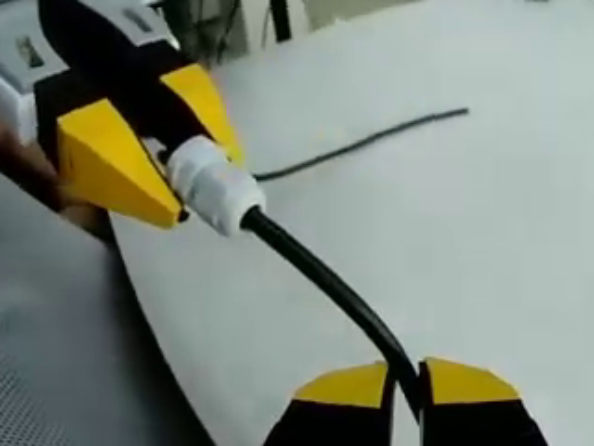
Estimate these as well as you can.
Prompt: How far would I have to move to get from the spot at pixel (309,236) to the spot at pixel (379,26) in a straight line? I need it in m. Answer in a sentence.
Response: In the real scene, the spot at pixel (309,236) and the spot at pixel (379,26) are separated by 0.457 meters, point to point.

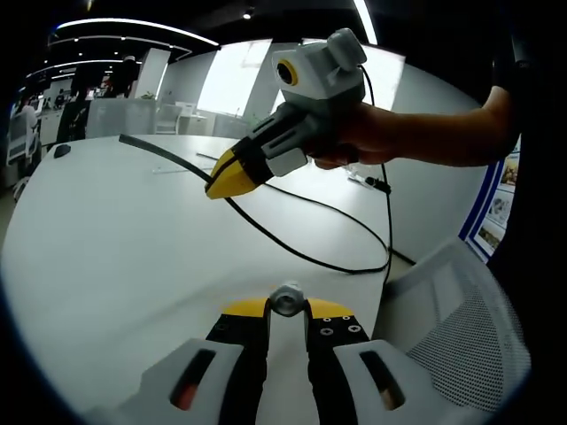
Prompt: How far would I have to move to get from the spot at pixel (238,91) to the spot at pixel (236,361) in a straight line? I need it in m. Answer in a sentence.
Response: In the real scene, the spot at pixel (238,91) and the spot at pixel (236,361) are separated by 4.259 meters, point to point.

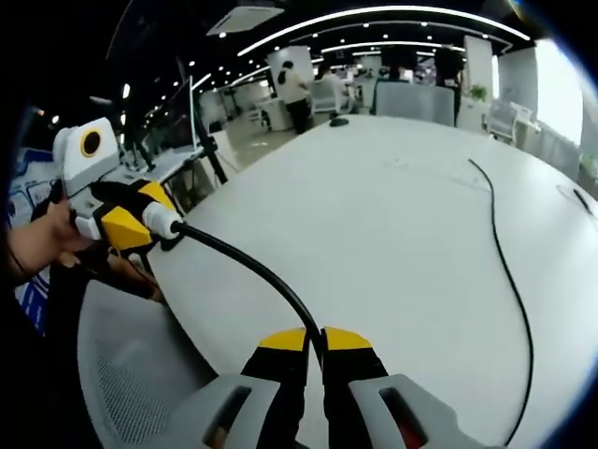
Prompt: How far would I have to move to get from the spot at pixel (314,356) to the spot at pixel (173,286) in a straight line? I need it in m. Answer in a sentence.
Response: In the real scene, the spot at pixel (314,356) and the spot at pixel (173,286) are separated by 0.307 meters, point to point.

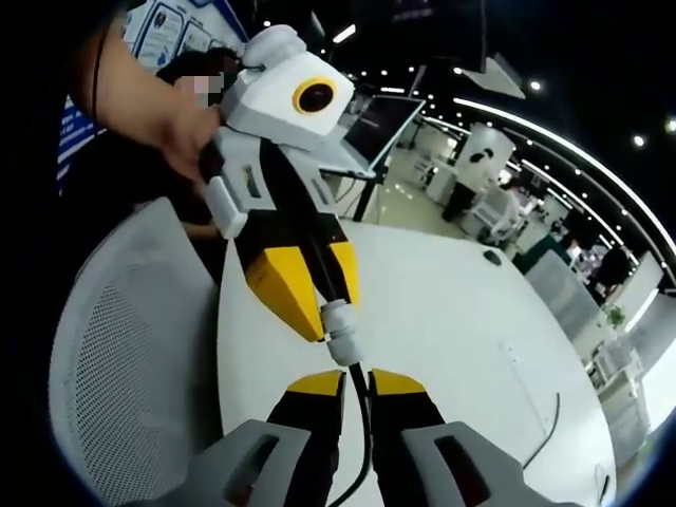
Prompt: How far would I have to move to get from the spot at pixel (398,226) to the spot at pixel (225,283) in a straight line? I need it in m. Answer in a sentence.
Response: In the real scene, the spot at pixel (398,226) and the spot at pixel (225,283) are separated by 2.504 meters, point to point.

